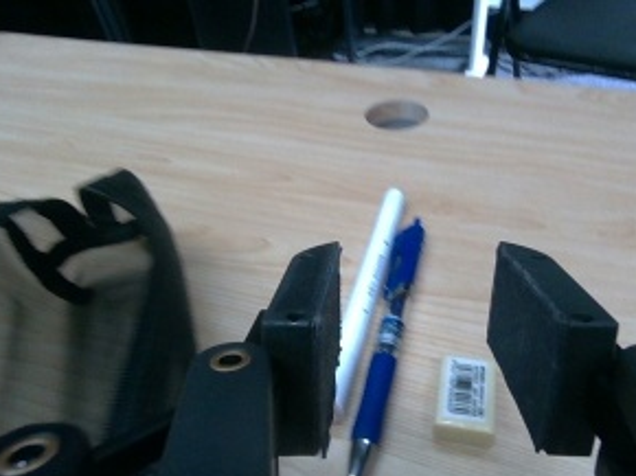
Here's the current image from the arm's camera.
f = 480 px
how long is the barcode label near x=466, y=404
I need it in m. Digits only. 0.023
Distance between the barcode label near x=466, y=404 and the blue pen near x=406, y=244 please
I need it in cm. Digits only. 9.6
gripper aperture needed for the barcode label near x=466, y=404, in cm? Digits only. 1.4
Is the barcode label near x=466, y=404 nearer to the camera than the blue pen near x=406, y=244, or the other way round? barcode label
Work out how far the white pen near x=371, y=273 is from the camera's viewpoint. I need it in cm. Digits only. 23.5
